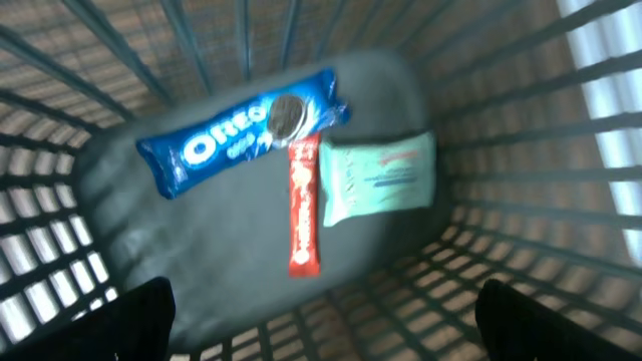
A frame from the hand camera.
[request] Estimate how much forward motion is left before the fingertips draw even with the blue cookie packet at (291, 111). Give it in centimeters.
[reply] 24.3
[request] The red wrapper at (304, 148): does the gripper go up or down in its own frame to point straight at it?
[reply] down
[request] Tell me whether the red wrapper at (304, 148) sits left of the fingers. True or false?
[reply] True.
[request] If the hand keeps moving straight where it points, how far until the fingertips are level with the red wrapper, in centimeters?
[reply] 24.6
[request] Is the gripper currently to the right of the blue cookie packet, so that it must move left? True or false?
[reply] True.
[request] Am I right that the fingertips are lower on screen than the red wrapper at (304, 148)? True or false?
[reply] True.
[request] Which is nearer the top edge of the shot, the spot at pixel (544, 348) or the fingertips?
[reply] The fingertips.
